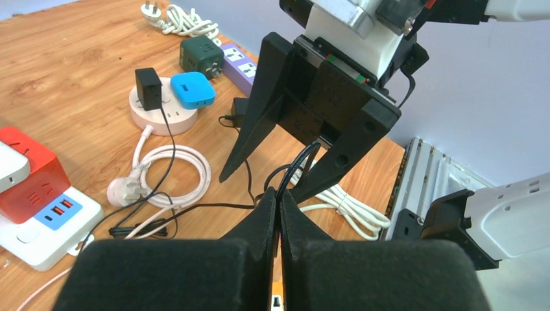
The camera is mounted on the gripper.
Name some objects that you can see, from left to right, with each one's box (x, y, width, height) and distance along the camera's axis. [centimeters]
red power adapter: [0, 126, 71, 98]; 27.6 cm
white power strip: [0, 187, 103, 84]; 27.6 cm
white power plug: [0, 142, 30, 51]; 23.6 cm
round white power strip: [129, 77, 69, 59]; 41.6 cm
coiled white cable: [130, 127, 81, 82]; 41.2 cm
black power adapter: [135, 68, 27, 43]; 37.3 cm
coiled white cable: [141, 1, 81, 45]; 55.5 cm
blue power adapter: [171, 72, 45, 37]; 43.6 cm
dark green power adapter: [180, 36, 44, 44]; 47.6 cm

